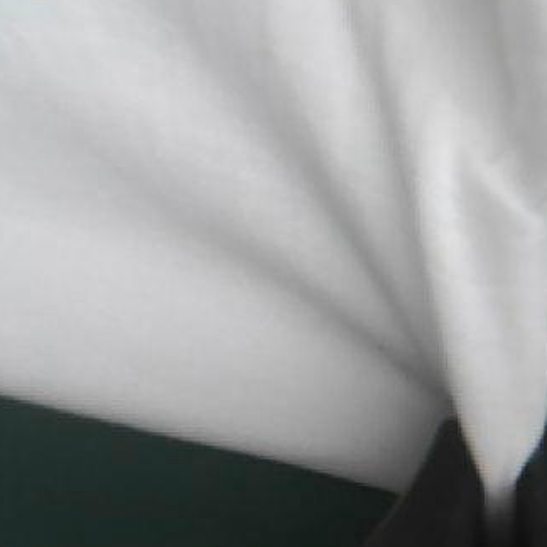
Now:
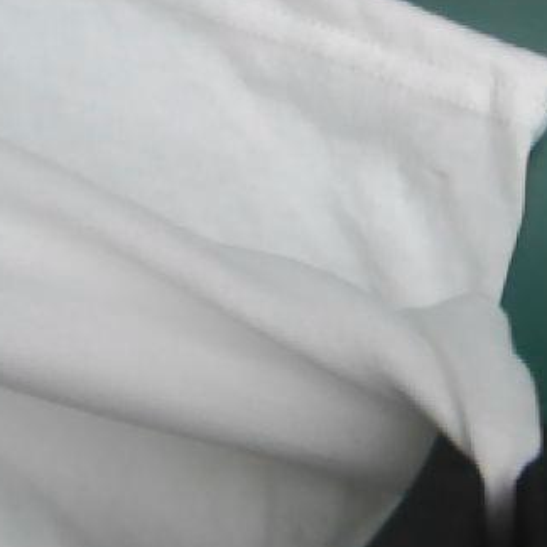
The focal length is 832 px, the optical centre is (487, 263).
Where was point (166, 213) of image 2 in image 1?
out of view
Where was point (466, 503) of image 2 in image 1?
on the gripper
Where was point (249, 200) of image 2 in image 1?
out of view
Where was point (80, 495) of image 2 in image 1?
out of view
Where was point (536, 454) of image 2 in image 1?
on the gripper
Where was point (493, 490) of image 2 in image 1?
on the gripper
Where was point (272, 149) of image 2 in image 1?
out of view
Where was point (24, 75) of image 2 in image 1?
out of view
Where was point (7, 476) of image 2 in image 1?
out of view
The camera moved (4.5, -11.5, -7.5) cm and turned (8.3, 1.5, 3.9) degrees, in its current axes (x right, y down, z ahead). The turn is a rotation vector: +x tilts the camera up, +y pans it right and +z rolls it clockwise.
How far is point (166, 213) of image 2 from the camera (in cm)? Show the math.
In image 1: out of view, so can't triangulate
Estimated depth ≈ 19.0 cm
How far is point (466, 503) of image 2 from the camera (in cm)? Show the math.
In image 1: it moves with the camera, so can't triangulate
Estimated depth ≈ 9.4 cm
